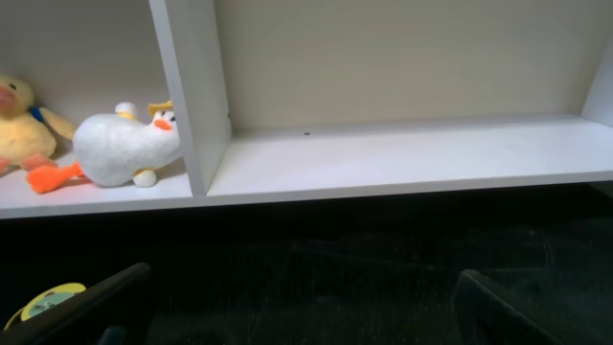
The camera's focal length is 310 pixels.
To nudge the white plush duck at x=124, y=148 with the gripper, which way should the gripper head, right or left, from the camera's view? Left.
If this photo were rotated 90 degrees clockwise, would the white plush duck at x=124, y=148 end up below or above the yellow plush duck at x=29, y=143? Below.
